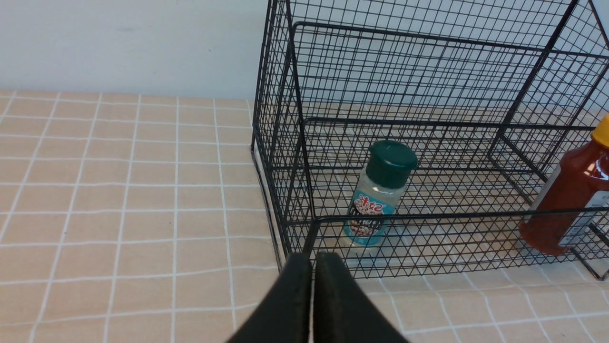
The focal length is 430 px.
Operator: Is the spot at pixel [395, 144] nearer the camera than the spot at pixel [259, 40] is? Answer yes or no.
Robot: yes
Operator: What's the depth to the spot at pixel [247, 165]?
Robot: 50.9 cm
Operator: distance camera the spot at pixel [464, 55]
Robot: 68.9 cm
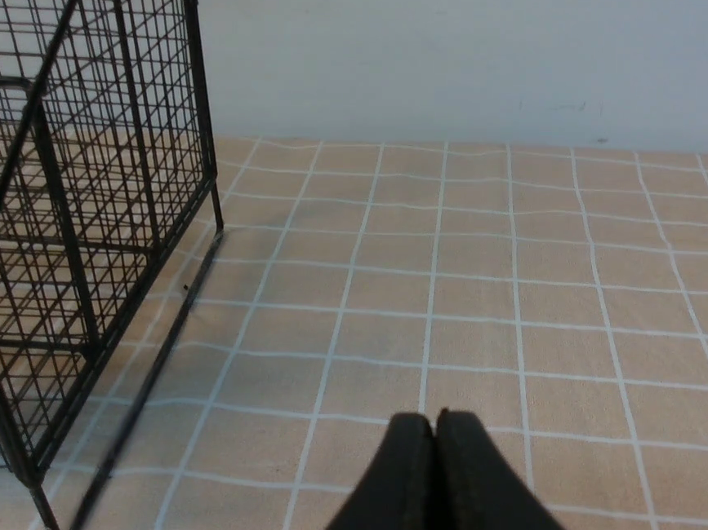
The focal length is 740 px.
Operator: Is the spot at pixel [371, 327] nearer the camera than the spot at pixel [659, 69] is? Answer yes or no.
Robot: yes
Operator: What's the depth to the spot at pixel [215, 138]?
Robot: 62.5 cm
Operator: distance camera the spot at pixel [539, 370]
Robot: 37.3 cm
